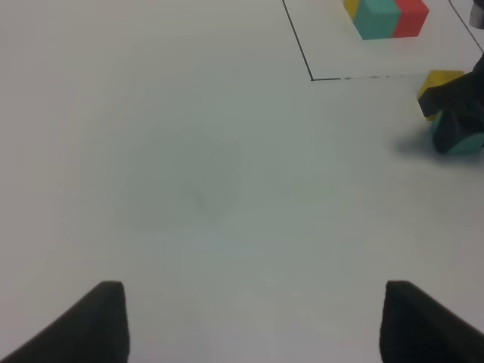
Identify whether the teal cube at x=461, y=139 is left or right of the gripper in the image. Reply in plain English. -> From the hand's current position, the teal cube at x=461, y=139 is to the right.
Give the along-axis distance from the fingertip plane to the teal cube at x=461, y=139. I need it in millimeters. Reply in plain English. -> The approach depth from the fingertips to the teal cube at x=461, y=139 is about 315 millimeters.
